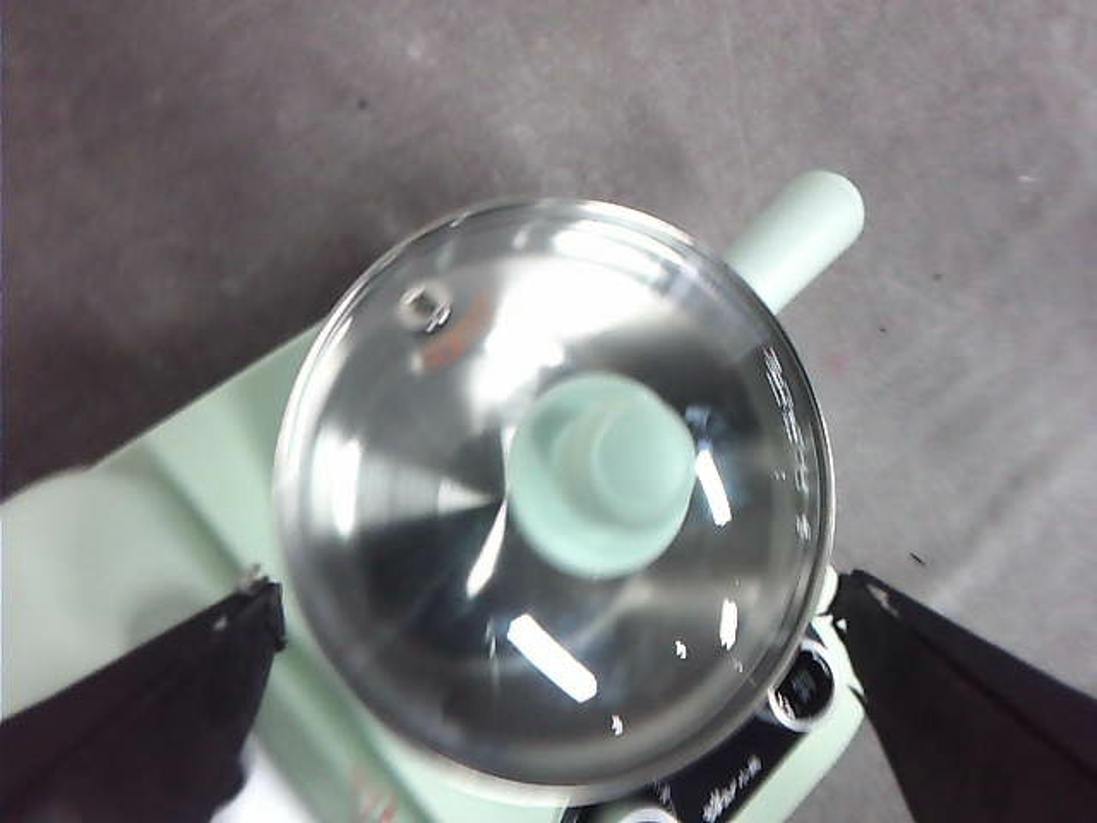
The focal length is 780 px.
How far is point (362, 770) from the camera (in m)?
0.26
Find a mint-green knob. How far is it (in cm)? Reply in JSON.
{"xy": [600, 462], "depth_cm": 17.2}
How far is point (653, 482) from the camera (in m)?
0.17
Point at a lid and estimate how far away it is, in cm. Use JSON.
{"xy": [554, 463], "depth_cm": 18.5}
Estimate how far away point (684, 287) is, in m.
0.23
